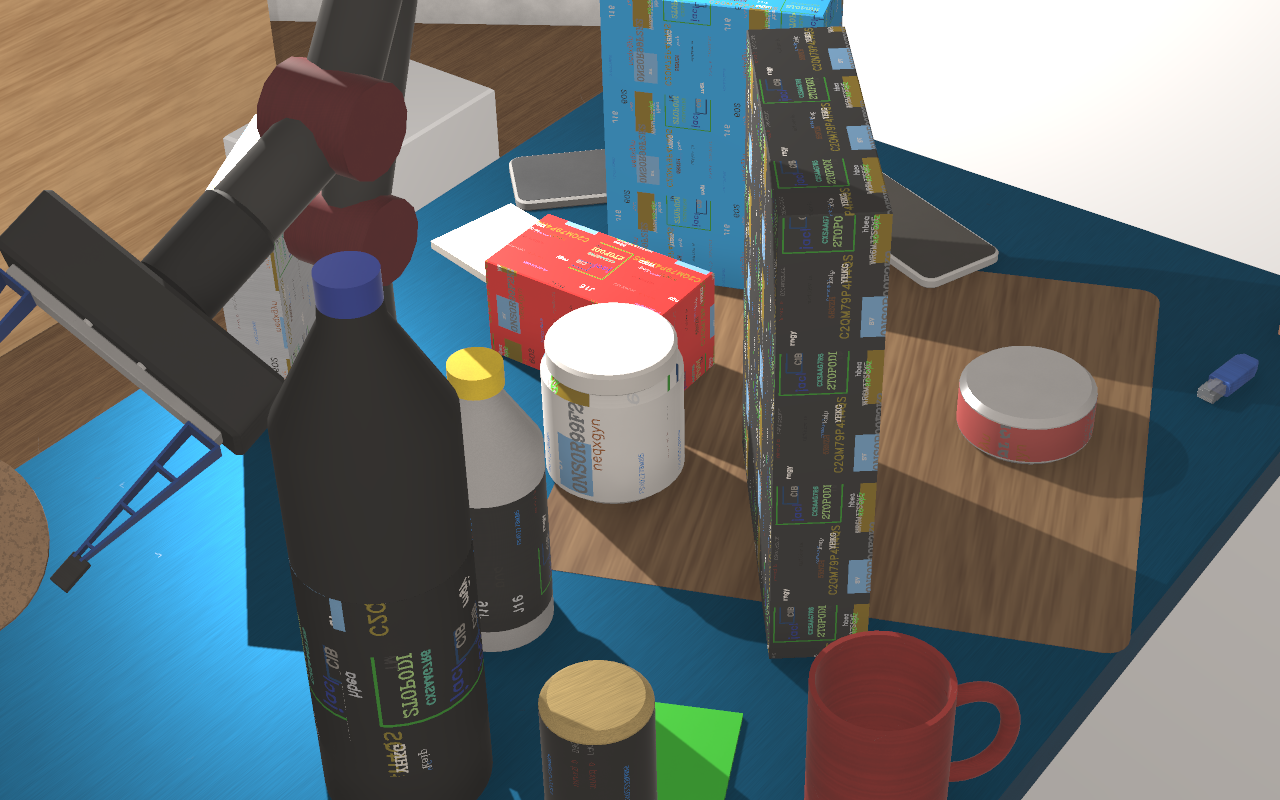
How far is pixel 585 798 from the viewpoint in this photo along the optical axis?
0.94m

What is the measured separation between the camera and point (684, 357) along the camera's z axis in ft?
4.37

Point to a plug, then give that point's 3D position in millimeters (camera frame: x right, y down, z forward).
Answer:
(1228,378), at (376, -14, 1329)

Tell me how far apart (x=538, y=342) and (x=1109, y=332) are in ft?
1.25

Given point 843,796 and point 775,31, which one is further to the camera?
point 775,31

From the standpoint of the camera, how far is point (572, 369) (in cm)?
120.6

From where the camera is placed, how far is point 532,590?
1144mm

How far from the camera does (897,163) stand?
1.58 m

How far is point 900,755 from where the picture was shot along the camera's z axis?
3.220 ft

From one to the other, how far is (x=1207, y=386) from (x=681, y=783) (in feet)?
1.54

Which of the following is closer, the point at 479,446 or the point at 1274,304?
the point at 479,446

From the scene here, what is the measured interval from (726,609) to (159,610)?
32.5 centimetres

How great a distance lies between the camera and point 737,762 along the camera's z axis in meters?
1.09

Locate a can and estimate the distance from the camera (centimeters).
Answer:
(1026,404), 127.1 centimeters

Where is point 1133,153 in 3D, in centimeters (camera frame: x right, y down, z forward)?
(39.9, -19.9, 167.9)

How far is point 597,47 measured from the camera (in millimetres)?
3670

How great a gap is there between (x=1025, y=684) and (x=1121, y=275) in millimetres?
418

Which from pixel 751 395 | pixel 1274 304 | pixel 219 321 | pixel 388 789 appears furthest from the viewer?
pixel 219 321

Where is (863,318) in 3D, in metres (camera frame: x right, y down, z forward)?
(0.109, -0.040, 1.013)
